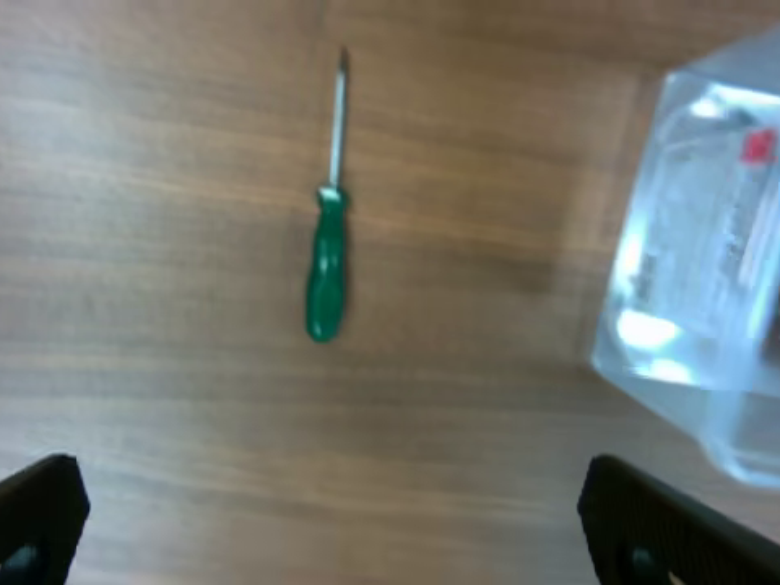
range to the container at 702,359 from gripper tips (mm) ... 173
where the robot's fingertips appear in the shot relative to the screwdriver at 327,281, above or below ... below
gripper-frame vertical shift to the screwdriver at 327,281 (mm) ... down 31
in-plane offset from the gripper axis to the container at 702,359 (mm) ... right 139, then down 37
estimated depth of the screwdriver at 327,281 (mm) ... 246
